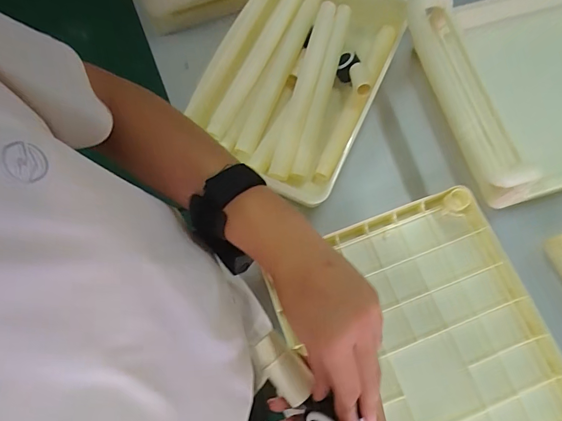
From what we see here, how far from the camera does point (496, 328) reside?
533mm

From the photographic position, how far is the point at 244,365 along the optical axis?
1.004 feet

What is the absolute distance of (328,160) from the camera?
63.5cm

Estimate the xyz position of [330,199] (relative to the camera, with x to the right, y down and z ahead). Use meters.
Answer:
(0.084, -0.019, 0.644)

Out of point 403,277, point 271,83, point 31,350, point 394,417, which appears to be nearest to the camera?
point 31,350

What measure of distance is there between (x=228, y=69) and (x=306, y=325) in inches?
18.54

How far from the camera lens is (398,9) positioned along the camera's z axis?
64.9 centimetres

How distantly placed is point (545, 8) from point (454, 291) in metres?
0.50

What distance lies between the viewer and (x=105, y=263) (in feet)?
0.64

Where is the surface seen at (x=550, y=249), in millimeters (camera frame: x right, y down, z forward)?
(408, 59, 571)

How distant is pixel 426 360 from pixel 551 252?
0.841 feet

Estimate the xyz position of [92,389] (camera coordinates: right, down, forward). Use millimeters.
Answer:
(-84, 80, 178)

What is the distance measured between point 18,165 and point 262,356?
0.23m

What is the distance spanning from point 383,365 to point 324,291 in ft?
1.00

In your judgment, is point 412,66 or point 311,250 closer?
point 311,250

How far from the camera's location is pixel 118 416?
0.599 ft

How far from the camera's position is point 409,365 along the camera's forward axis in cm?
52.5

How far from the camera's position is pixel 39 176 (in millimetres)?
179

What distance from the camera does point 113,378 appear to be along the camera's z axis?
185 millimetres

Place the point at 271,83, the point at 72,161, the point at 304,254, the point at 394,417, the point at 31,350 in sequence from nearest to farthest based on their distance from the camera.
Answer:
the point at 31,350 → the point at 72,161 → the point at 304,254 → the point at 394,417 → the point at 271,83

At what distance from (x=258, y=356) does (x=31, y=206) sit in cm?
22.0

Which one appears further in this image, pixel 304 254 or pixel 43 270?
pixel 304 254
